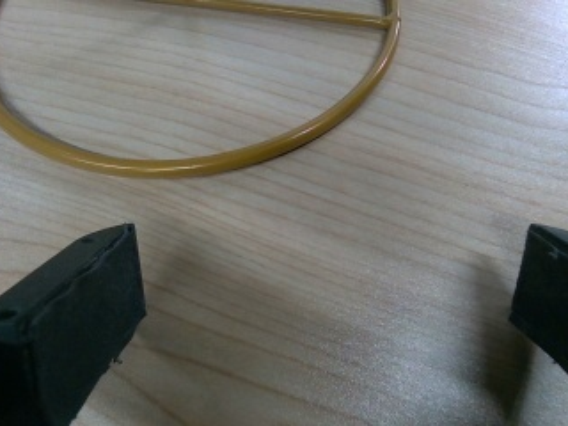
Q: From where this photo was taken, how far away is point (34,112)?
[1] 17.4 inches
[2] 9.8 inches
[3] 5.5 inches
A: 3
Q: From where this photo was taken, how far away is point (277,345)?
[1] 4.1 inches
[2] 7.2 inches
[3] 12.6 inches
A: 1
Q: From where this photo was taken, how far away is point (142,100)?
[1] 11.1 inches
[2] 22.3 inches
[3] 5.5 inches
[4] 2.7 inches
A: 3
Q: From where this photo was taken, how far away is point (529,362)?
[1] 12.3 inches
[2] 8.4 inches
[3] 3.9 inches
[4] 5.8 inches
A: 3
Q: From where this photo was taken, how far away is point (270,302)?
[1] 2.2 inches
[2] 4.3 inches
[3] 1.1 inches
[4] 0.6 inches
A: 2
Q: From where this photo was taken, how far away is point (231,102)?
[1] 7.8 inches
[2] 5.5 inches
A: 2
